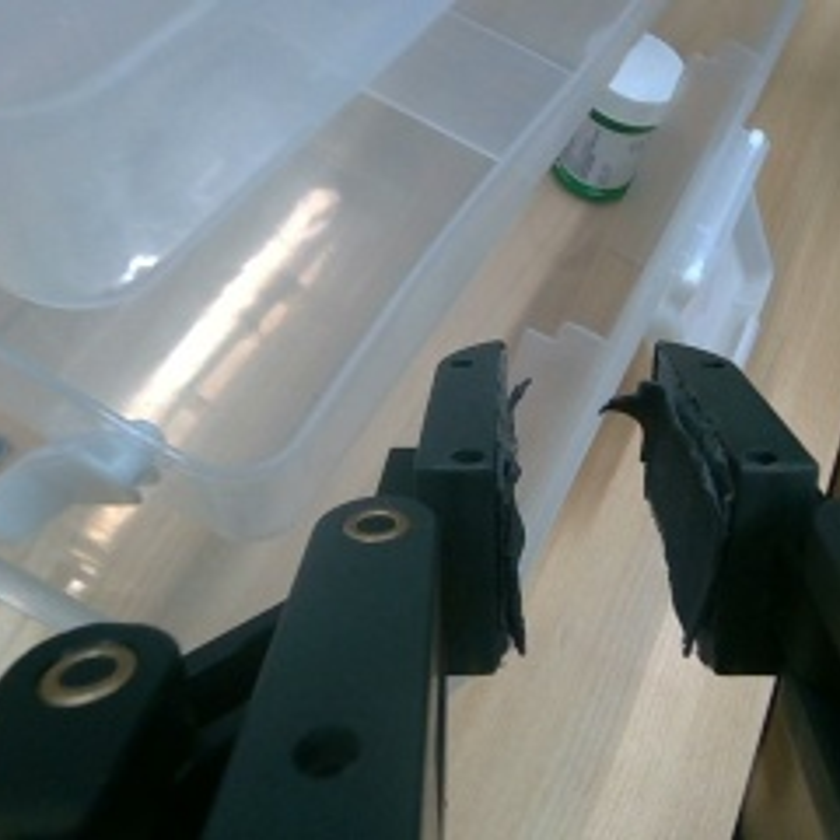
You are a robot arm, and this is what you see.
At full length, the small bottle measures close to six centimetres.
